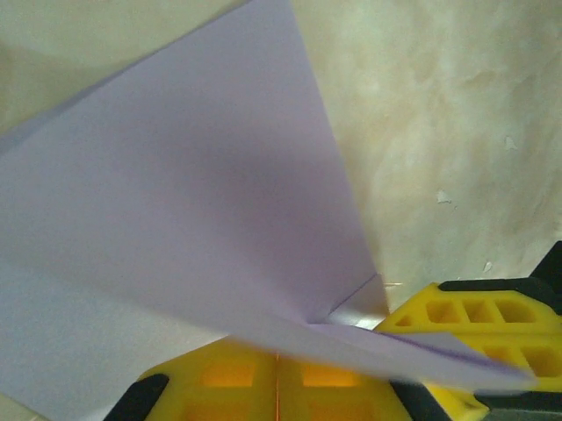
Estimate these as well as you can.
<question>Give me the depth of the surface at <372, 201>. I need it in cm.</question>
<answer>Around 11.9 cm</answer>
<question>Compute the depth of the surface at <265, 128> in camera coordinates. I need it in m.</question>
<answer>Around 0.086 m</answer>
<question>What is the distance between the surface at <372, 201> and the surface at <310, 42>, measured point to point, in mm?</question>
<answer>Around 57 mm</answer>
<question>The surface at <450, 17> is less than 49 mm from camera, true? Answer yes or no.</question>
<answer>No</answer>
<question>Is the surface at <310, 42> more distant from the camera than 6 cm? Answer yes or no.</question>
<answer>Yes</answer>
